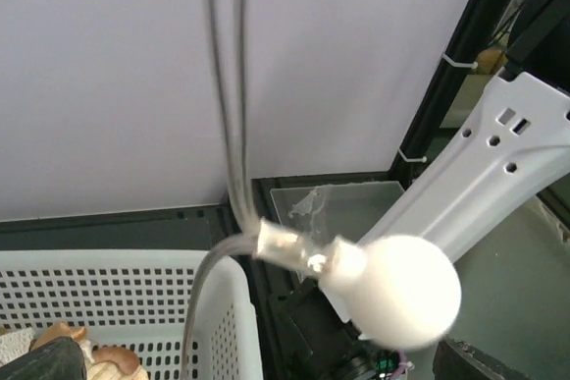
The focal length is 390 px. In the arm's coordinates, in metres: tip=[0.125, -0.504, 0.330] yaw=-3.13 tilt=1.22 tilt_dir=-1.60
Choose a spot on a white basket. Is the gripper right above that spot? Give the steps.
White basket: pixel (128, 295)
Spot straight below the gripper: below the image
Error right in the image ≈ -0.113 m
Error up in the image ≈ 0.179 m
Image right, in the arm's axes = (cos(yaw), sin(yaw)) = (cos(-3.13), sin(-3.13)) = (-1.000, -0.012)
Image up, in the arm's axes = (-sin(yaw), cos(yaw)) = (0.012, -1.000)
Move = error right × image right + error up × image up = -0.113 × (-1.000, -0.012) + 0.179 × (0.012, -1.000) = (0.115, -0.178) m
Goal = tip + move = (0.125, -0.504) + (0.115, -0.178) = (0.240, -0.682) m
Distance to move = √(0.115² + (-0.178)²) = 0.212 m
Lined up (within 0.02 m)? 0.212 ≥ 0.02, so no
